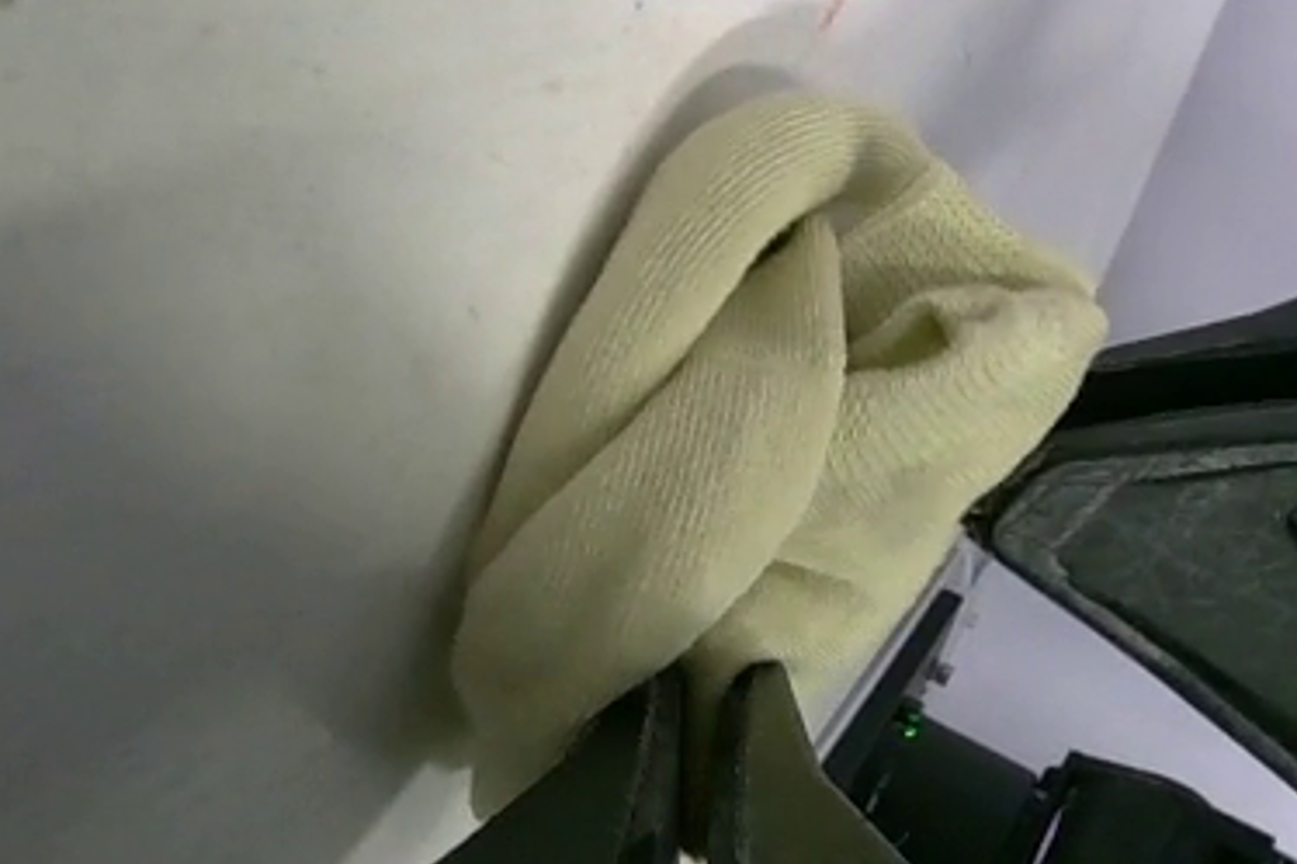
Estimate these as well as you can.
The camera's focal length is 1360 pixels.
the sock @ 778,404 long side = 8.0 cm
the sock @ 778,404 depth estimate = 12.3 cm
